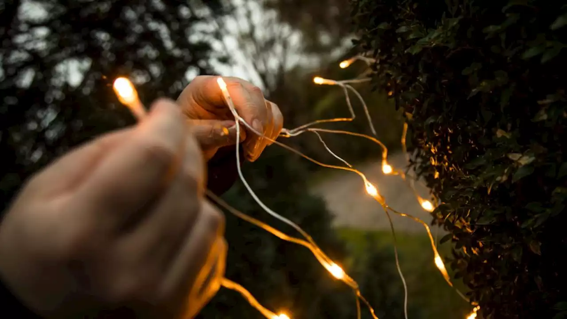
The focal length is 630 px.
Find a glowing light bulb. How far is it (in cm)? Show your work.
Position in the image: (129, 96)
Opposite edges: (117, 78), (142, 117)
Size in the image = √((142 - 117)² + (117 - 78)²) = 46 px
True size ≈ 2.1 cm
Distance = focal length · true size / size in the image = 630 · 2.1 / 46 = 28.8 cm
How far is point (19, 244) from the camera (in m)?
0.245
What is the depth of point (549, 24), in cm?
31.1
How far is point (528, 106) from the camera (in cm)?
32.9
